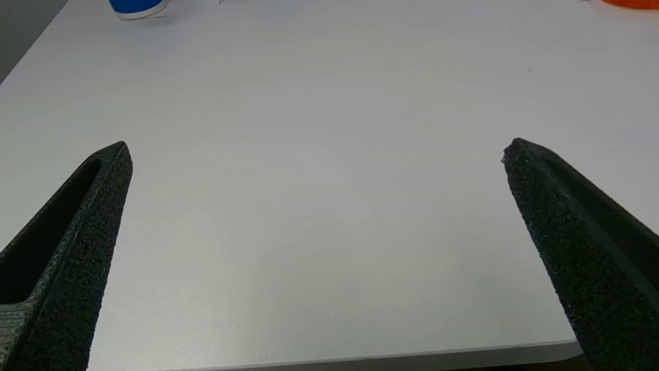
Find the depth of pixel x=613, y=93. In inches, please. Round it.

~14 inches

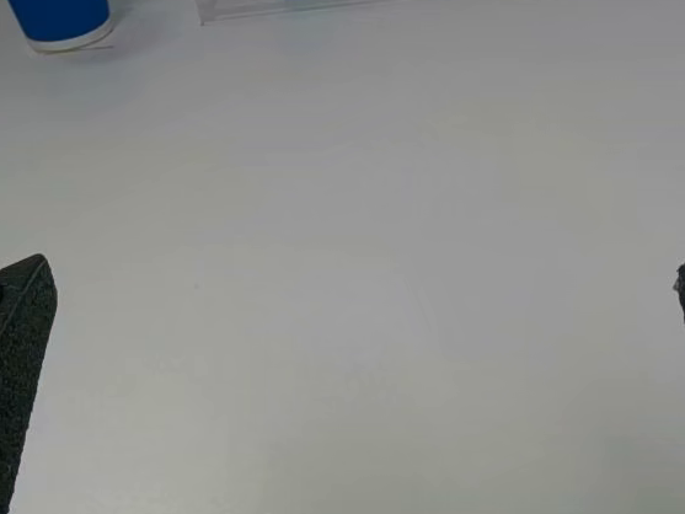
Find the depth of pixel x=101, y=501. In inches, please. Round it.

~10 inches

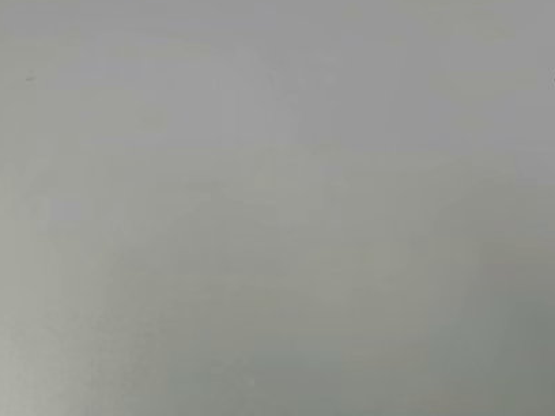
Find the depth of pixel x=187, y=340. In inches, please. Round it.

~10 inches

